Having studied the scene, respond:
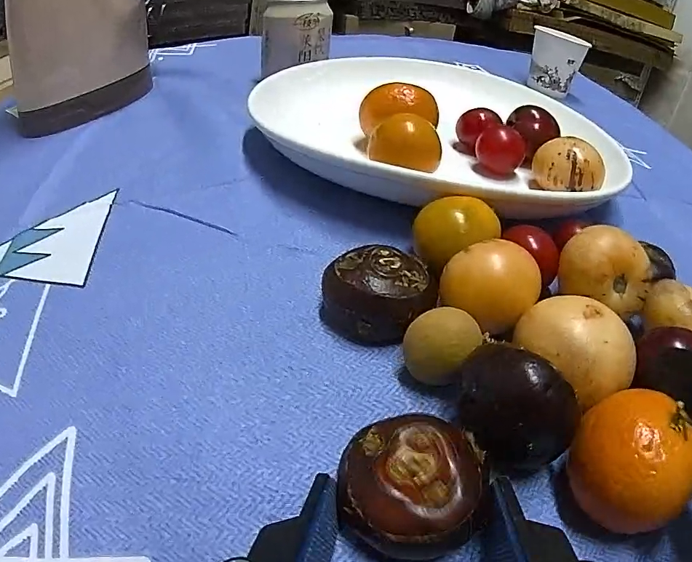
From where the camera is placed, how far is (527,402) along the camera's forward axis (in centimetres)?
10.7

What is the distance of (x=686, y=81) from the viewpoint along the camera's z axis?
1244mm

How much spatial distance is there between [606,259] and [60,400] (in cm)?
22.1

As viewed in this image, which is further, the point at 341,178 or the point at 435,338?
the point at 341,178

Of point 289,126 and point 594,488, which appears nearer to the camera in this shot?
point 594,488

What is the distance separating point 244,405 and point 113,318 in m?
0.076

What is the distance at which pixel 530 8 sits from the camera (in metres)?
1.154

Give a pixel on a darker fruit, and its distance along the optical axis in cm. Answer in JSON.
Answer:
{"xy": [517, 406], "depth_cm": 10.7}

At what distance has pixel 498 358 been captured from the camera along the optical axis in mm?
117

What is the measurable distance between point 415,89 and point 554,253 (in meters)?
0.136

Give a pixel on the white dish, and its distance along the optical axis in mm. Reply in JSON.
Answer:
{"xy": [312, 106], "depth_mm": 321}

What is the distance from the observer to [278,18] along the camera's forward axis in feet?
1.167

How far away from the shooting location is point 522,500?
0.117 meters

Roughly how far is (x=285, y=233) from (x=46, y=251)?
5.39 inches

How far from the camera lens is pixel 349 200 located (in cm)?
23.7

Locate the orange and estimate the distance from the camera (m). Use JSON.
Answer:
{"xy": [636, 459], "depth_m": 0.093}

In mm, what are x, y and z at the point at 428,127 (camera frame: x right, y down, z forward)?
(40, -82, 223)

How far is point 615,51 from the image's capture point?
48.42 inches

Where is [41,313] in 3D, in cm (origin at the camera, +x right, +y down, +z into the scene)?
(-14.2, 0.6, 17.3)

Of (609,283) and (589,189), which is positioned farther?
(589,189)

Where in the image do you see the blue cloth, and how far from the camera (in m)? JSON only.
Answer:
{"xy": [159, 353], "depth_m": 0.157}
